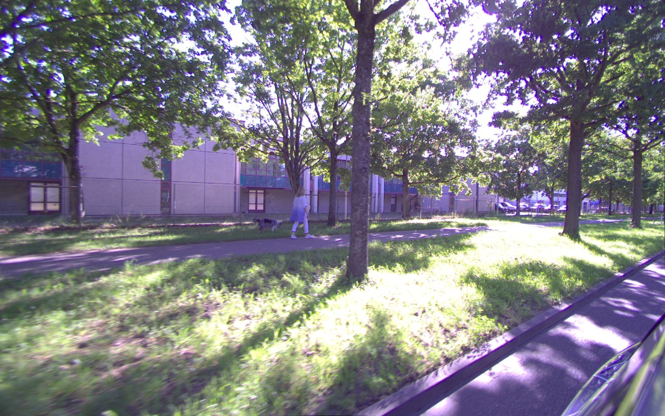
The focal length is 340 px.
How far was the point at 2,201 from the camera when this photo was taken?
25778 millimetres

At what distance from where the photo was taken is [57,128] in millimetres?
14217

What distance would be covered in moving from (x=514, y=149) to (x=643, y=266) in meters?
33.5

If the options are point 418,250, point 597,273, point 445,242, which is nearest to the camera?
point 597,273

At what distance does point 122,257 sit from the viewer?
275 inches

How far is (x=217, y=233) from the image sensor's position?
1085 centimetres

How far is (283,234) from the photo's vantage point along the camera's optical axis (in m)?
11.3

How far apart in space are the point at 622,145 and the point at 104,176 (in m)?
33.5

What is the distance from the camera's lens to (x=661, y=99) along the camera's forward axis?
41.4ft

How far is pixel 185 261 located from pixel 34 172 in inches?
1047

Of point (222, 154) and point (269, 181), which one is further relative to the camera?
point (269, 181)

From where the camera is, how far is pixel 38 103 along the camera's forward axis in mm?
12953

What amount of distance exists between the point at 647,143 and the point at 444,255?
2057cm

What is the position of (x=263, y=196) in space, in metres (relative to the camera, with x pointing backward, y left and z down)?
(-38.60, 7.32, -0.87)

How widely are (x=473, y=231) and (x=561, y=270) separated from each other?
8557mm

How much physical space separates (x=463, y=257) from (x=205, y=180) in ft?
75.6

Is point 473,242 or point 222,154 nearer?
point 473,242

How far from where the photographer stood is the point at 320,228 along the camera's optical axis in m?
13.5

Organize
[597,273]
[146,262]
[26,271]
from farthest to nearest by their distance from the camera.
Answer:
1. [597,273]
2. [146,262]
3. [26,271]

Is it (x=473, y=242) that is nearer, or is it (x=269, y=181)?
(x=473, y=242)

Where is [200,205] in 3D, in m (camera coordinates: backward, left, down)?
(-27.22, 10.08, 0.11)

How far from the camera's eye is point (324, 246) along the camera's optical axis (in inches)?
367

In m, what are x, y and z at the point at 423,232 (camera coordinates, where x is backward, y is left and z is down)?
(-13.89, -3.87, 1.11)
